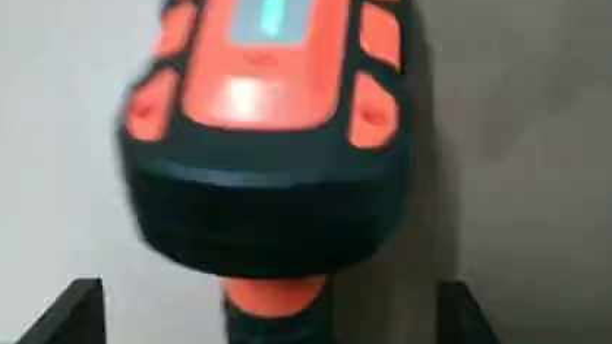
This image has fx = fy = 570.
(1) Is the barcode scanner located at (265, 62) less than 3 centimetres away from the gripper tips or not?
1. No 2. Yes
Solution: 1
